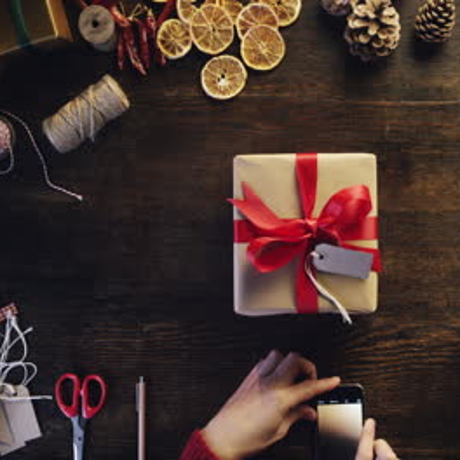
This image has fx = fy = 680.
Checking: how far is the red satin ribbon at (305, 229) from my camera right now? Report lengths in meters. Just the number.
0.748

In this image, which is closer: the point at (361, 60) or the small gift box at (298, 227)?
small gift box at (298, 227)

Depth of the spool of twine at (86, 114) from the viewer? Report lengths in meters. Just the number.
0.846

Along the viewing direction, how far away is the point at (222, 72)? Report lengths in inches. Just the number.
34.3

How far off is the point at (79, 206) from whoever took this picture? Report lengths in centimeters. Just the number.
87.7

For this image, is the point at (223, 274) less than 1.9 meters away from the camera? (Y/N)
Y

